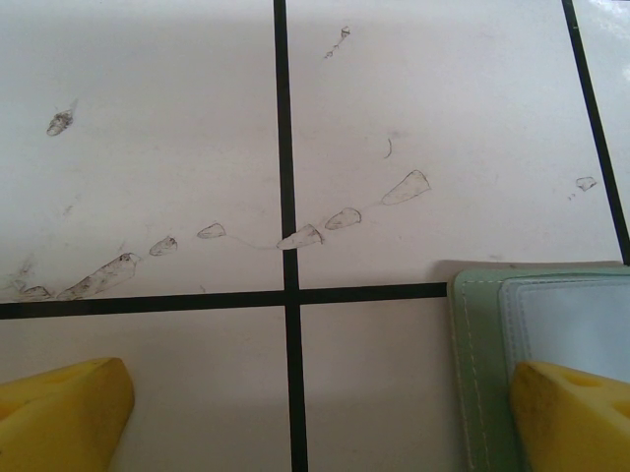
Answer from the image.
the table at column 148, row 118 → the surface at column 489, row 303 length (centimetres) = 10.8
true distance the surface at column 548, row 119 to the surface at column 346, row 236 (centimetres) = 7.7
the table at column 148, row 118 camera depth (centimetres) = 11.0
